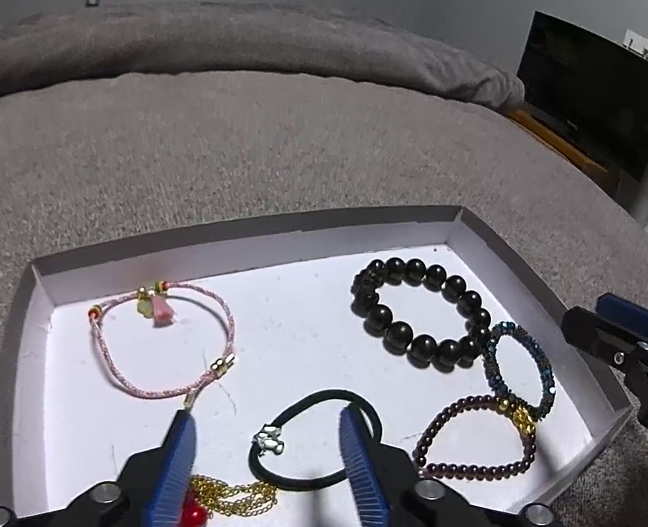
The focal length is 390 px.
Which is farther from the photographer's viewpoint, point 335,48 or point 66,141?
point 335,48

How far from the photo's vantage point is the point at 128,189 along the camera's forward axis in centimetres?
27.6

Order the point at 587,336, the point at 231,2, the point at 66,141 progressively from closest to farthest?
1. the point at 587,336
2. the point at 66,141
3. the point at 231,2

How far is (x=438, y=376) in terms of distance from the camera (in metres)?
0.194

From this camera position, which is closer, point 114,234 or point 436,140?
point 114,234

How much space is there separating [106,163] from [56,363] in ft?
0.729

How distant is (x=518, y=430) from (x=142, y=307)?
0.697 ft

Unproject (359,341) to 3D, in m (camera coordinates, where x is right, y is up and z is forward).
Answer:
(0.019, -0.041, 0.202)

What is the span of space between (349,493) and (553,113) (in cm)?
170.1

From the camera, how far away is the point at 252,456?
0.450 feet

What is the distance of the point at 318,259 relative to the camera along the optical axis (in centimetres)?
24.6

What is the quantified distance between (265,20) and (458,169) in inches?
19.14

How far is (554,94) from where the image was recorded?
4.273 ft

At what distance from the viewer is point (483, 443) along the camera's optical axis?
0.542 feet

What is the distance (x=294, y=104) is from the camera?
0.513 m

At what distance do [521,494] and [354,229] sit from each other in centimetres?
18.3

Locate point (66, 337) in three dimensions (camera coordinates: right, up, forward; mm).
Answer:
(-130, -34, 162)

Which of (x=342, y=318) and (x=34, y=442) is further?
(x=342, y=318)

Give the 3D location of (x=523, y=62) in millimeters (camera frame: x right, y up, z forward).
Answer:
(915, 925, 1404)

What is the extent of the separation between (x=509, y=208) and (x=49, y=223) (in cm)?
44.4

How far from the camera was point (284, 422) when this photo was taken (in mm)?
155

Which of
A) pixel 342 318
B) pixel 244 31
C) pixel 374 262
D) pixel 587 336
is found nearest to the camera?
pixel 587 336

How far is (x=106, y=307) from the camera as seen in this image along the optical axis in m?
0.183
